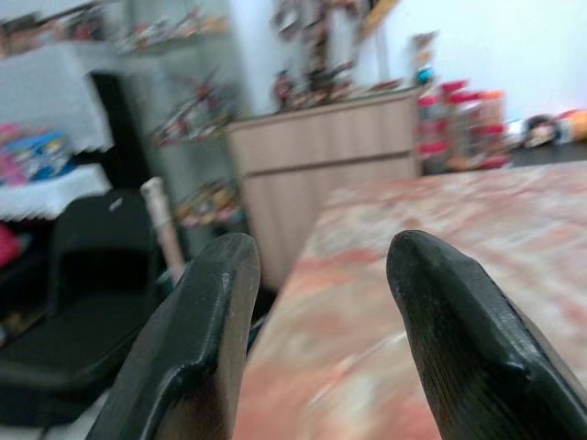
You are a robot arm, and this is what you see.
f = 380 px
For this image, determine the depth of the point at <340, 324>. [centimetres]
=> 39.3 cm.
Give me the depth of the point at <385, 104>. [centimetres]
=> 102.3 cm.
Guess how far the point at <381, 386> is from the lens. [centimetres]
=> 30.4 cm.
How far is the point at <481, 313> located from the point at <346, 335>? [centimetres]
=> 32.6 cm.
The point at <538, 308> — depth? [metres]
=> 0.361 m.
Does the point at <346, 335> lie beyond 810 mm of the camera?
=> No.
